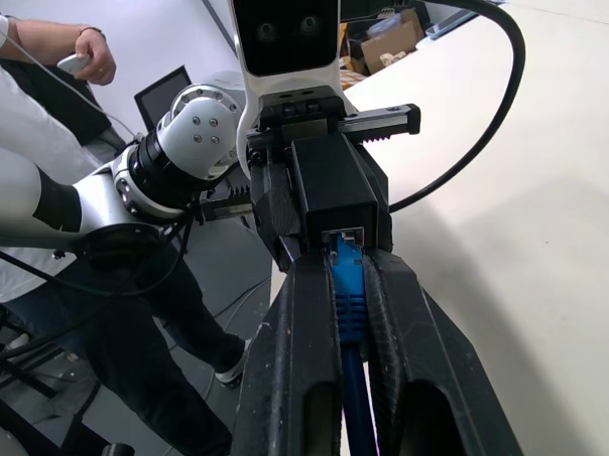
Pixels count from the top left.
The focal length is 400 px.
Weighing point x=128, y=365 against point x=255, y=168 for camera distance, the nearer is point x=255, y=168.
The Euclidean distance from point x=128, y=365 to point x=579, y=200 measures 32.6 in.
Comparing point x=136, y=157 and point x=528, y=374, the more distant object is point x=136, y=157.
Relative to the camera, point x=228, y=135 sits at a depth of 10.6 in.
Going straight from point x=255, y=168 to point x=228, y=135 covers 5.0 in.
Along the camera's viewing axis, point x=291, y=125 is 6.1 in out.
